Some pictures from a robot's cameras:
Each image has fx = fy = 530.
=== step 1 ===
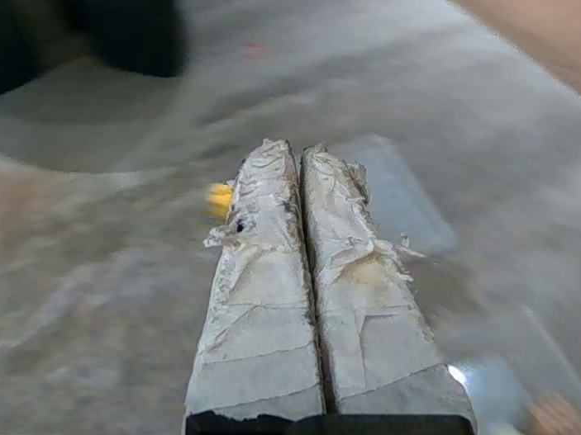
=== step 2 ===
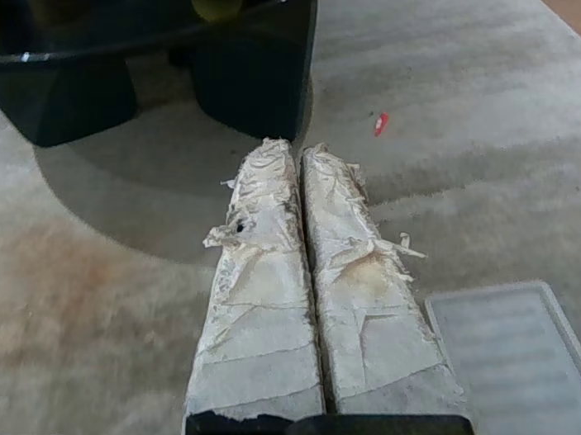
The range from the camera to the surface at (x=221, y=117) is 106.2 cm.
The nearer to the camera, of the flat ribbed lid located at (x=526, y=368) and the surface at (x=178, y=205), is the flat ribbed lid located at (x=526, y=368).
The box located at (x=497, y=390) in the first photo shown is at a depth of 72.0 cm.
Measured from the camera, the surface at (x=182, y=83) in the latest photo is 116.7 cm away.
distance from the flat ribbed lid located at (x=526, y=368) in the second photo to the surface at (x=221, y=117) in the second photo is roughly 69.0 cm
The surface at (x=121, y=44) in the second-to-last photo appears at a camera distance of 114.4 cm.
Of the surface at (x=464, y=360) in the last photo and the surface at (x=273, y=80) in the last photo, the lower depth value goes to the surface at (x=464, y=360) in the last photo.
